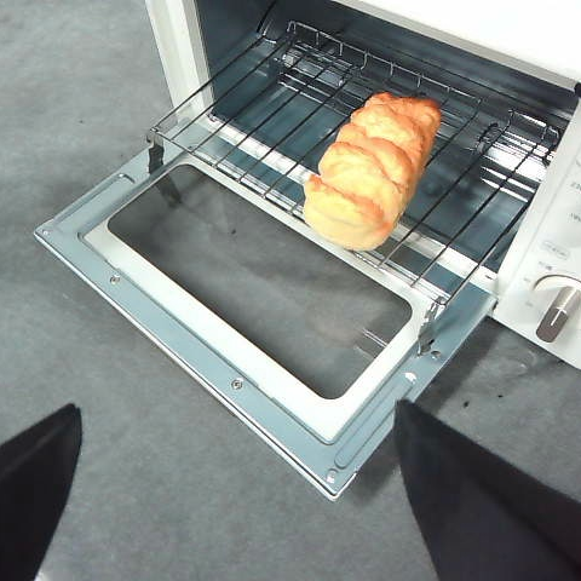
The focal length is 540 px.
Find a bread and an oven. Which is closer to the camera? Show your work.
Bread: pixel (363, 188), depth ≈ 30.3 cm
Oven: pixel (304, 332), depth ≈ 39.4 cm
Depths: 30.3 < 39.4
Answer: bread
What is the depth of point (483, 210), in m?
0.409
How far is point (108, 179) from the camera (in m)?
0.471
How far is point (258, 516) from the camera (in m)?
0.329
